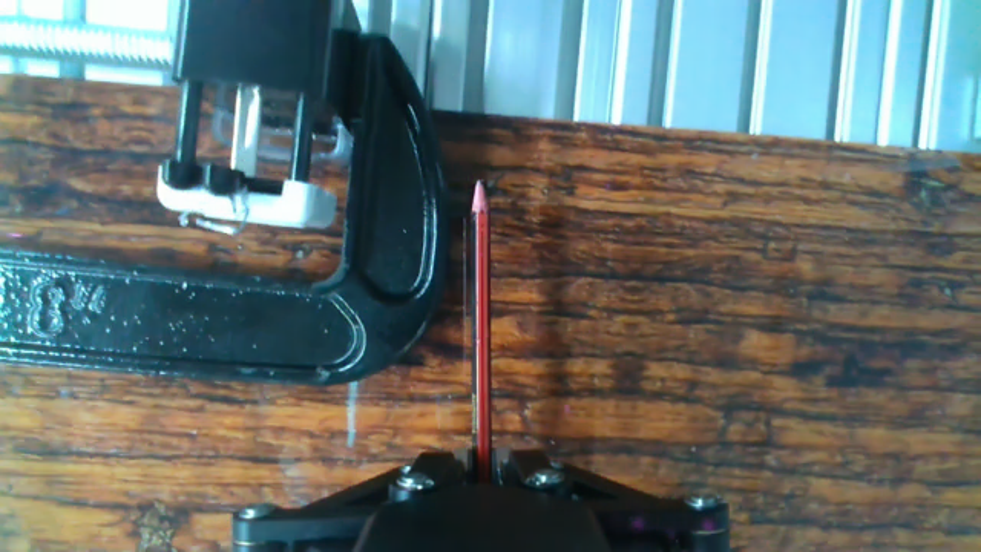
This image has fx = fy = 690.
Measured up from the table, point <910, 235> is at 0 millimeters.
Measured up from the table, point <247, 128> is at 78 millimeters.
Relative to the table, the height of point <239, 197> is 89 millimeters.
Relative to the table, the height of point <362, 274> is 16 millimeters.
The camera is 293 millimeters above the table.
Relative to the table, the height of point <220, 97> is 74 millimeters.
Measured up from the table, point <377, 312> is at 15 millimeters.
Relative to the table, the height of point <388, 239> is 16 millimeters.
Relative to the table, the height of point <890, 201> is 0 millimeters.
